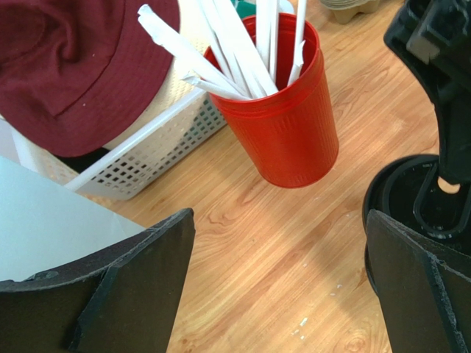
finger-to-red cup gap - 5.3 inches
